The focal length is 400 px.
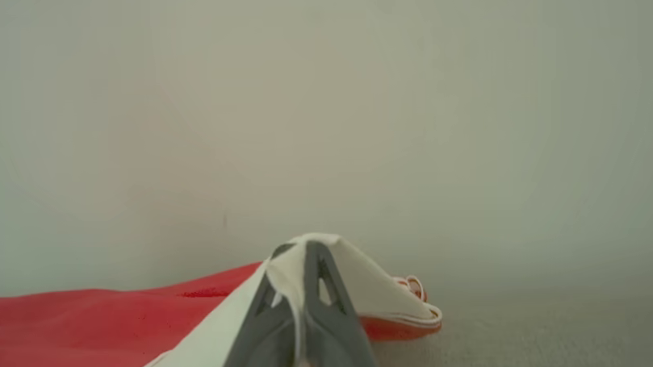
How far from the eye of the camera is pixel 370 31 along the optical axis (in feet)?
1.088

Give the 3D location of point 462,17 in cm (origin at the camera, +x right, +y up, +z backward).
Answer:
(10.2, 12.4, -31.9)

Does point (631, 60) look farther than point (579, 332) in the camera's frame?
Yes

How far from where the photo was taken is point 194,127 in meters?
0.382

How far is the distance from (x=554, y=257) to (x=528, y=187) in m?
0.083

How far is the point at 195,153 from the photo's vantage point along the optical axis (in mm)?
392

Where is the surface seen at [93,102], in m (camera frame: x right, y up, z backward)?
(-0.226, 0.078, -0.387)

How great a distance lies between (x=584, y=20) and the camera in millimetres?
309

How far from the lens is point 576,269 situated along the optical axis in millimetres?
383

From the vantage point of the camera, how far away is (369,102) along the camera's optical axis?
35.2 cm

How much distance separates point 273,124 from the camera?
0.371 m

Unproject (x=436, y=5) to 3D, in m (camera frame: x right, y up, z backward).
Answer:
(0.082, 0.132, -0.319)

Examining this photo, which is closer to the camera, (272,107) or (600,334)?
(600,334)

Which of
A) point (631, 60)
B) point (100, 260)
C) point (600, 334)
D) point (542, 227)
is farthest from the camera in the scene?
point (100, 260)

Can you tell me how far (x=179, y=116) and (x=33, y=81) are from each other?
0.151 meters

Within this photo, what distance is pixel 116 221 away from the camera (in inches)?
17.26

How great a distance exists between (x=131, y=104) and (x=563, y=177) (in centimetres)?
40.0

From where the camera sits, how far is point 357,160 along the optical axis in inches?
14.67

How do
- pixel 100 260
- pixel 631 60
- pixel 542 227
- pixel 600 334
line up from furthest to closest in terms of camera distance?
pixel 100 260, pixel 542 227, pixel 631 60, pixel 600 334

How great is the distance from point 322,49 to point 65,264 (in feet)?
1.352

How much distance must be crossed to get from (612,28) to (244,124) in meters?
0.299

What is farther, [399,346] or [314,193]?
[314,193]

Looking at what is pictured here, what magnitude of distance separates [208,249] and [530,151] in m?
0.336
